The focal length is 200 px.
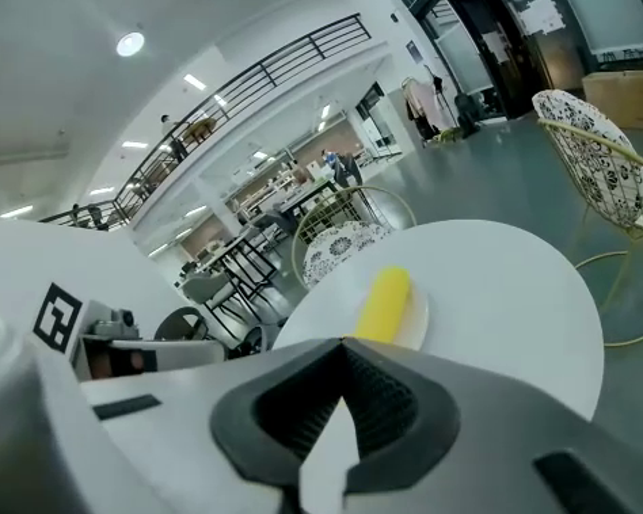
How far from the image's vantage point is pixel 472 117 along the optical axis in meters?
2.581

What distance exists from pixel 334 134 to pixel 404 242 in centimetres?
610.3

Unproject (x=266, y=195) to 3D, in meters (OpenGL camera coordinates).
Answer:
(-1.276, 1.381, -4.551)

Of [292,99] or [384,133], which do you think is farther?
[384,133]

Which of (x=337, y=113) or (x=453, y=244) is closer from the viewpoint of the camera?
(x=453, y=244)

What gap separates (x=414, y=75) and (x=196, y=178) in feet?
17.521

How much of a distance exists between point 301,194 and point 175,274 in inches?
184.19

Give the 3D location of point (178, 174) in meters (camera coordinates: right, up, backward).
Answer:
(-3.371, 1.847, -4.126)

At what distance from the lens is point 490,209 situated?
139.7 cm

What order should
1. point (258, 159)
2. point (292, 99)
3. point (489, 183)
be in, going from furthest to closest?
point (258, 159), point (292, 99), point (489, 183)

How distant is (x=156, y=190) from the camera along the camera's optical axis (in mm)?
4173

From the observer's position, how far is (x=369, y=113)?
4996 millimetres

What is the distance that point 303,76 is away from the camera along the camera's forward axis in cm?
348.2

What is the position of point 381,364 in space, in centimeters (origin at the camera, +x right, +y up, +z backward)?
(2.4, -4.5, -7.9)

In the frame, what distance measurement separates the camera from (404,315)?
263 mm

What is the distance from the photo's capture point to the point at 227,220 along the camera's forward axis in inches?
180.05

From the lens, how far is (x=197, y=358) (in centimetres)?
16.1

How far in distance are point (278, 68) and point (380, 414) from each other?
17.640 feet

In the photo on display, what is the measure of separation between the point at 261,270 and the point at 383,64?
5.385 metres

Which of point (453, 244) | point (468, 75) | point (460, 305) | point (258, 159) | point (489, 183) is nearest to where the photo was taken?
point (460, 305)

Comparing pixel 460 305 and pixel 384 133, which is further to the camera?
pixel 384 133

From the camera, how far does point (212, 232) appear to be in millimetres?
5045

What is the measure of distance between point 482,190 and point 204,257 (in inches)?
226.27
